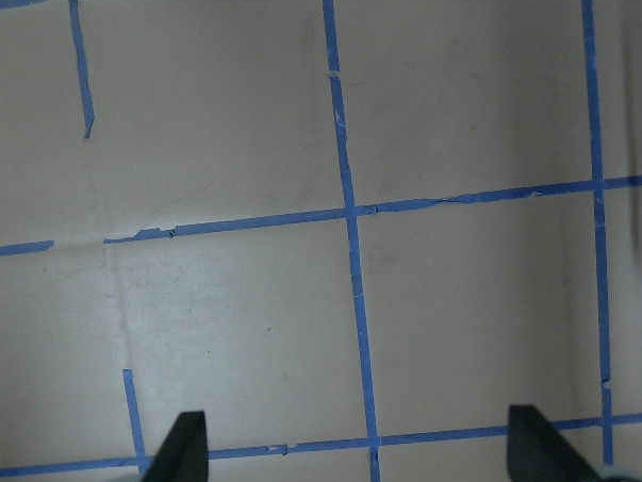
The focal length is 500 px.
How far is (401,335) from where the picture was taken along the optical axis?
1.640 feet

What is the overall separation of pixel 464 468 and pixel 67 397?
1.387 ft

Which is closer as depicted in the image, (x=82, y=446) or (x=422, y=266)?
(x=422, y=266)

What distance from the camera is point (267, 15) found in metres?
0.468

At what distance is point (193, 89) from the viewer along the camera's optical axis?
47.9cm

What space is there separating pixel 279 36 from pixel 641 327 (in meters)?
0.453

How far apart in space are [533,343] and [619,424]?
4.86 inches

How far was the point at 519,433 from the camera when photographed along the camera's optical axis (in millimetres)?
137

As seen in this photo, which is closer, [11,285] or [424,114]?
[424,114]

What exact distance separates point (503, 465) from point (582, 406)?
10.1cm

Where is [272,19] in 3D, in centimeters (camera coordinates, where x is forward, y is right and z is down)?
(46.9, -4.6, -21.0)

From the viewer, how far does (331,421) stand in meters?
0.513

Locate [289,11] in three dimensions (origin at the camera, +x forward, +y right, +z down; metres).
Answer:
(0.467, -0.030, -0.217)

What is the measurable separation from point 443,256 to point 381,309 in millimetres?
80

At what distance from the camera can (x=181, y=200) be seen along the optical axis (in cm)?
49.2

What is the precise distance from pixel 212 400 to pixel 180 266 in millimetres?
144

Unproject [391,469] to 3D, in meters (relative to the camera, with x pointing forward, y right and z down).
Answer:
(0.517, 0.073, 0.239)

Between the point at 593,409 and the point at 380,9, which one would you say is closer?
the point at 380,9

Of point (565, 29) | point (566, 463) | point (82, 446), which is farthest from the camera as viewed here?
point (82, 446)

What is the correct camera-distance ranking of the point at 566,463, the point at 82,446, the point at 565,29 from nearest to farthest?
the point at 566,463 < the point at 565,29 < the point at 82,446

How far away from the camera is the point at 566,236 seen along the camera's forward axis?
482 mm

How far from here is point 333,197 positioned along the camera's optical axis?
486mm

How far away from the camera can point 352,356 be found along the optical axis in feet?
1.655
